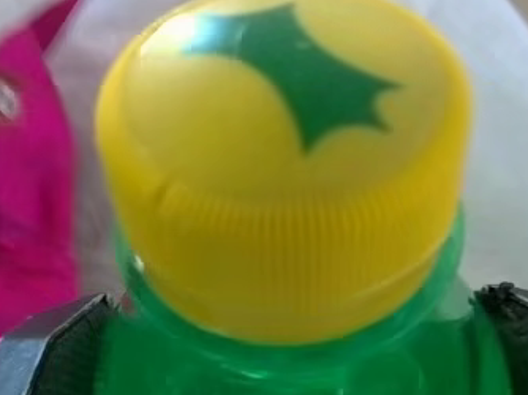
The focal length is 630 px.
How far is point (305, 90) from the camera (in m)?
0.062
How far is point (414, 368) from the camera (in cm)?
7.2
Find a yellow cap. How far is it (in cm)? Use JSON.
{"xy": [285, 124], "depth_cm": 6.0}
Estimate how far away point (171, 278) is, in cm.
6.4
